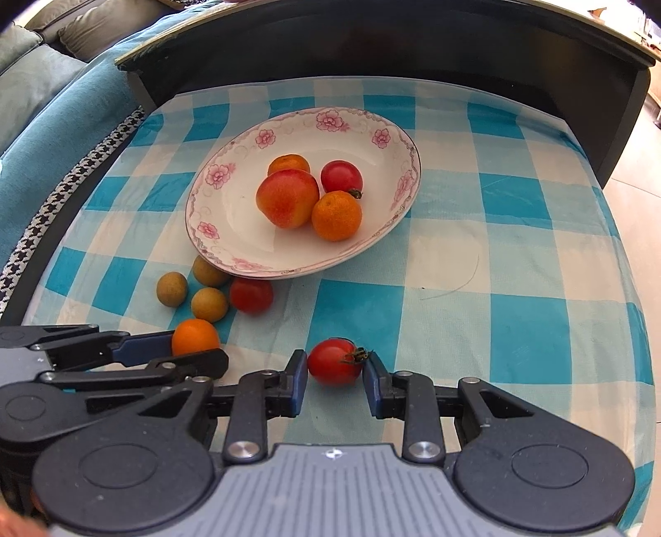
Is the spot at pixel column 153, row 326 or is the stemmed tomato at column 336, row 362 the farther one from the camera?
The farther one is the spot at pixel column 153, row 326.
Let me check the distance from the stemmed tomato at column 336, row 362 to the spot at pixel column 424, row 324. Measure in centimeters.
Estimated: 7.0 cm.
farther from camera: the spot at pixel column 344, row 120 or the spot at pixel column 589, row 285?
The spot at pixel column 344, row 120, it's more distant.
What depth does the camera see the spot at pixel column 217, row 94 at, in centimeters?
Looks like 31.0 cm.
please estimate depth for the spot at pixel column 424, row 324
Measure in centimeters.
Looks like 17.9 cm.
Is the spot at pixel column 554, row 290 out past 38 cm from the camera? Write 1 for yes and 0 for no.
0
In this picture, how far from the camera is the spot at pixel column 83, row 163, in centimeters?
Roughly 28.4 cm from the viewpoint.
